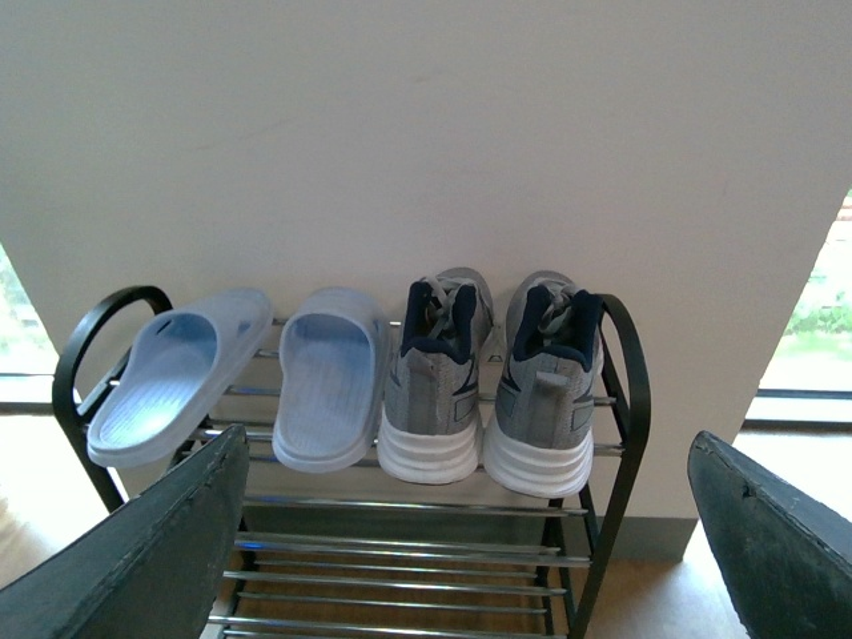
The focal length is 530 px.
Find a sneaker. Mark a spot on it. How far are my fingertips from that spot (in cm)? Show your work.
Where the fingertips would meet: at (468, 444), depth ≈ 10.0 cm
Sneaker: at (430, 438), depth ≈ 41.1 cm
Forward = object depth − fingertip depth = 41.1 − 10.0 = 31.1 cm
Right of the fingertips ≈ -0.5 cm
Down from the fingertips ≈ 6.5 cm
Distance = √(forward² + right² + down²) = √(31.1² + (-0.5)² + 6.5²) = 31.8 cm
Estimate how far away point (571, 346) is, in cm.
37.5
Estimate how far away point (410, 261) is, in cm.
56.8
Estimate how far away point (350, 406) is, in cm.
45.3
